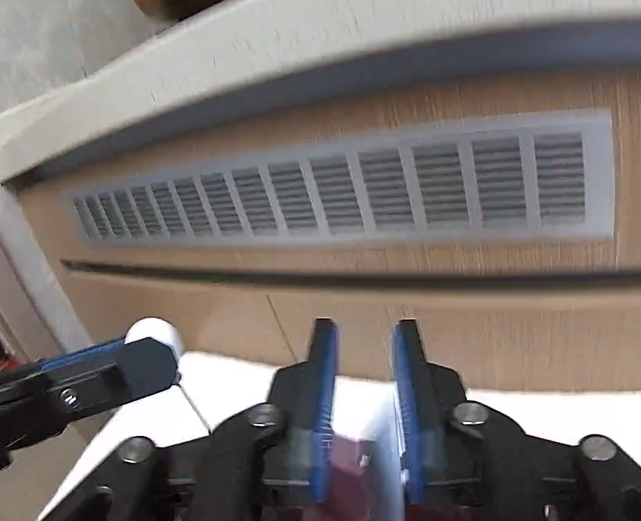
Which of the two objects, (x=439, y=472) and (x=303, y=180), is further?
(x=303, y=180)

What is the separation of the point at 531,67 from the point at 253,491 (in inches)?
8.93

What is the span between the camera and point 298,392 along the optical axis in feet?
0.308

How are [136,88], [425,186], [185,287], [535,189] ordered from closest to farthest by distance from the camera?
[535,189]
[425,186]
[136,88]
[185,287]

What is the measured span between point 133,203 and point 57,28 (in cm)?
51.0

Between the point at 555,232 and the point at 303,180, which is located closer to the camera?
the point at 555,232

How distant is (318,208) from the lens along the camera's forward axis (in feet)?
1.009

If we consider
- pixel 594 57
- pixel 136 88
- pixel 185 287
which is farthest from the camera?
pixel 185 287

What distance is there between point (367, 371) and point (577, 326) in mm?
194

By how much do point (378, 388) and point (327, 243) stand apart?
0.486ft

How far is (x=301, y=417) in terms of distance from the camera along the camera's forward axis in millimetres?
85

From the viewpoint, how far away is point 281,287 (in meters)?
0.389

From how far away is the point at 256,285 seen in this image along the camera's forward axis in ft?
1.329

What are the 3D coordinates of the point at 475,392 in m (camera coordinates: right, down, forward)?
(0.129, 0.116, 0.336)

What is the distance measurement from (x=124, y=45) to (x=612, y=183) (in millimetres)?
891

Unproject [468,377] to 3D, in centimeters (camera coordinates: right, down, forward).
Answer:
(12.2, 10.0, 33.4)

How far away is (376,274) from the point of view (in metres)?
0.321

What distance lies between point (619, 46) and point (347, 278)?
0.268 m

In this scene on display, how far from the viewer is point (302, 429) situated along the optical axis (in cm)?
8.2

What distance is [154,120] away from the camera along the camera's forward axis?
341 millimetres

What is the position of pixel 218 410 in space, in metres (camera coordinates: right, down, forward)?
(-0.104, 0.151, 0.402)

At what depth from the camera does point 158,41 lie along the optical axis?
0.264m

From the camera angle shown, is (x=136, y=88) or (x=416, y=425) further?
(x=136, y=88)
